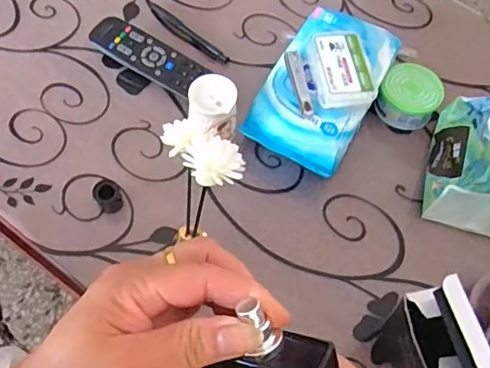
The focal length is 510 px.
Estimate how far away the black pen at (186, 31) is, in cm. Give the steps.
Edge pixels: (147, 3), (226, 63)
True size across the view ≈ 12.2 cm
Size in the image = √((226 - 147)² + (63 - 3)²) = 99 px
Distance = focal length · true size / size in the image = 510 · 12.2 / 99 = 62.8 cm
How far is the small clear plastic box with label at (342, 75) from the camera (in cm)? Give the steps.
Edge pixels: (331, 33), (351, 106)
True size across the view ≈ 7.5 cm
Size in the image = √((351 - 331)² + (106 - 33)²) = 76 px
Distance = focal length · true size / size in the image = 510 · 7.5 / 76 = 50.3 cm
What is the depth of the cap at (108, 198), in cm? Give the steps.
Edge pixels: (107, 179), (107, 214)
True size across the view ≈ 3.3 cm
Size in the image = 214 - 179 = 35 px
Distance = focal length · true size / size in the image = 510 · 3.3 / 35 = 48.1 cm
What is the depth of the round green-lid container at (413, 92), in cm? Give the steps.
Edge pixels: (426, 67), (390, 127)
True size across the view ≈ 7.8 cm
Size in the image = √((426 - 390)² + (127 - 67)²) = 70 px
Distance = focal length · true size / size in the image = 510 · 7.8 / 70 = 56.8 cm
